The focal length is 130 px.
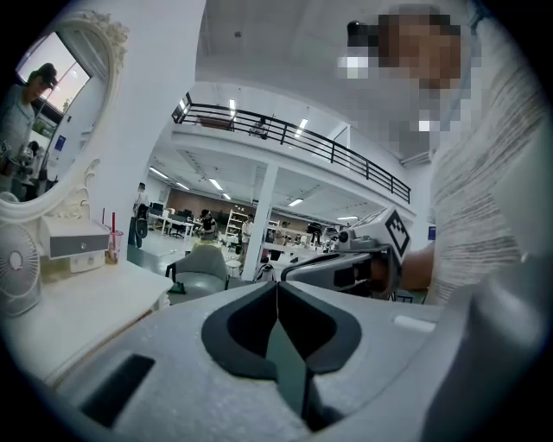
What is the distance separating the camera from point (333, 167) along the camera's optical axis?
2.847m

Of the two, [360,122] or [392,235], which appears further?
[360,122]

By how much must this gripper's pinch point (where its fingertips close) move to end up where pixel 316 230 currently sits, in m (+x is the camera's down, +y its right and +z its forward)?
(0.227, 0.884, 2.729)

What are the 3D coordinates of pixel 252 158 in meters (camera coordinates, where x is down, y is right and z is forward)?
(-1.227, -0.490, 2.499)

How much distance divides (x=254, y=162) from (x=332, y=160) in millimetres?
1994

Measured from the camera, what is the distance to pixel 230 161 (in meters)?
2.974

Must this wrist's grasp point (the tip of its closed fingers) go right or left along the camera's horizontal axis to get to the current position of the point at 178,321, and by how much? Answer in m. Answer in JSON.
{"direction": "left", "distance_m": 0.055}

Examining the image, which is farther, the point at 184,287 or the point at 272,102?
the point at 272,102

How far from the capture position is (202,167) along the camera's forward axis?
3.584m

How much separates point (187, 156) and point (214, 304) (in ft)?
13.748

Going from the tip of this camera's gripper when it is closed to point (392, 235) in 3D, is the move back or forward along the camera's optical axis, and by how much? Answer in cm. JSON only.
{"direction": "forward", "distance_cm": 2.4}

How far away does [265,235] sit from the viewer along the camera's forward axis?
262.8cm

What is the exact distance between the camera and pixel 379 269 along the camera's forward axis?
5.31 inches

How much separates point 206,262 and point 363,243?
129.4cm

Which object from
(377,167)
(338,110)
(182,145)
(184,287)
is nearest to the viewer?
(184,287)

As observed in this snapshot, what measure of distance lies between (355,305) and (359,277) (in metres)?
0.099

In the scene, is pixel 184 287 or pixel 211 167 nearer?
pixel 184 287

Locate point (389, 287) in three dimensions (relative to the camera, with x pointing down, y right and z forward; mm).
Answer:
(91, 147, 128)

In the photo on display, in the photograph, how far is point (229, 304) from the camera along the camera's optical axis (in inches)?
2.61

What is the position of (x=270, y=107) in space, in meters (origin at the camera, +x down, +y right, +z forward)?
(-3.486, -0.185, 3.363)

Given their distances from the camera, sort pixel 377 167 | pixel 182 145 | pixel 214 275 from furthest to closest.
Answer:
pixel 377 167, pixel 182 145, pixel 214 275

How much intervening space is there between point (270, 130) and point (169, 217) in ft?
16.212

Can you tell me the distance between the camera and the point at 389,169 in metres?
3.886

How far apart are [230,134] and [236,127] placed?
0.525 meters

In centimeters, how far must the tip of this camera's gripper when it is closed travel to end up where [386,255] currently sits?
13.0

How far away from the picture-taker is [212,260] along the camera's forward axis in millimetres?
1141

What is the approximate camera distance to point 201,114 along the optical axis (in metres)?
2.510
